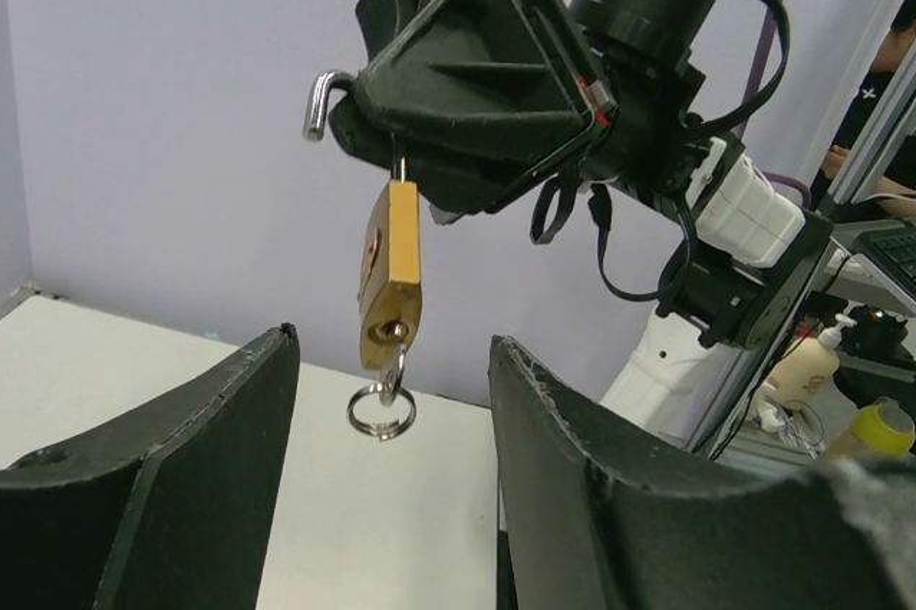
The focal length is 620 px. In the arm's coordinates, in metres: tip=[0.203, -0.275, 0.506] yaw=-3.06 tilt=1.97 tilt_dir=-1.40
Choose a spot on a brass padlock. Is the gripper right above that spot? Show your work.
Brass padlock: at (391, 271)
Where the gripper would land: (390, 343)
Offset right in the image ≈ -0.005 m
Offset up in the image ≈ -0.008 m (as if seen from straight overhead; perspective puts the point's pixel above the landing spot)
Image right, in the arm's axes = (cos(yaw), sin(yaw)) = (cos(-3.06), sin(-3.06)) = (-0.997, -0.082)
Image up, in the arm's axes = (-sin(yaw), cos(yaw)) = (0.082, -0.997)
Move = offset right × image right + offset up × image up = -0.005 × (-0.997, -0.082) + (-0.008) × (0.082, -0.997) = (0.004, 0.008) m
Target = tip + move = (0.203, -0.275) + (0.004, 0.008) = (0.207, -0.267) m
Distance to move = √(0.004² + 0.008²) = 0.009 m
Lined up (within 0.02 m)? 0.009 < 0.02, so yes
